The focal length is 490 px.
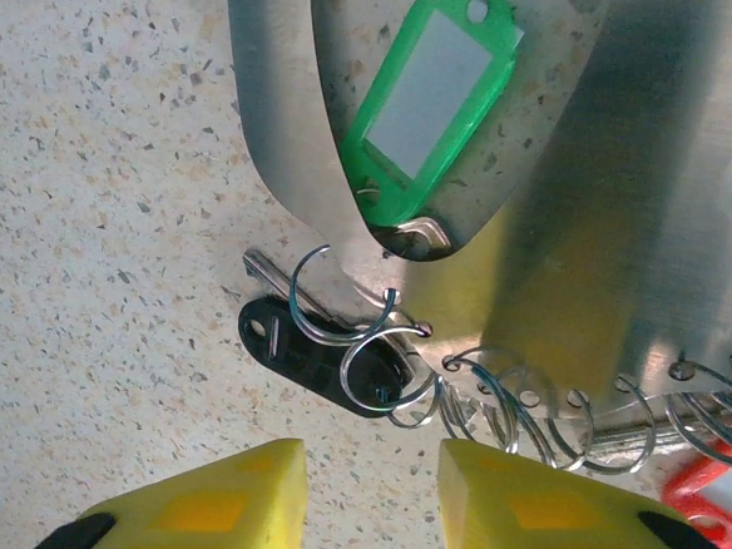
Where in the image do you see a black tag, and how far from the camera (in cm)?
(312,357), 12.6 cm

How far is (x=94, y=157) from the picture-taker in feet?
0.45

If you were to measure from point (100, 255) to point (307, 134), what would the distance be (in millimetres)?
84

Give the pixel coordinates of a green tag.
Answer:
(428, 94)

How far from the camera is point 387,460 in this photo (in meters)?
0.13

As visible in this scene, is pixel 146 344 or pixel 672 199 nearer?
pixel 672 199

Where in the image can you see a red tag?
(713,486)

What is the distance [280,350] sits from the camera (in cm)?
13.0

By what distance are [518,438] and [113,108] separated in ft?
0.43

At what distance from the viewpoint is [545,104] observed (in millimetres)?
88

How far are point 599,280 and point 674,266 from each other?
0.01 m

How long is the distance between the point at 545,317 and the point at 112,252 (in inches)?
4.88

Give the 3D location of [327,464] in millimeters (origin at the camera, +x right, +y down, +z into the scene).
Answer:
(-11, 56, 144)

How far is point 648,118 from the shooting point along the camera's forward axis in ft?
0.27

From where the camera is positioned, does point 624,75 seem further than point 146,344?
No

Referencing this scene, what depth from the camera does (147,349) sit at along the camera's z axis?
157 mm

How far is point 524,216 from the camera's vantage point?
0.09 meters

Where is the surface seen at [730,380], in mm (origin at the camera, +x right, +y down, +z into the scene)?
(68, 20, 90)

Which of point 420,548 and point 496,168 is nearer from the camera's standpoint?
point 496,168

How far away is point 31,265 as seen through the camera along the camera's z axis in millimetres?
165

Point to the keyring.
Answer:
[285,138]
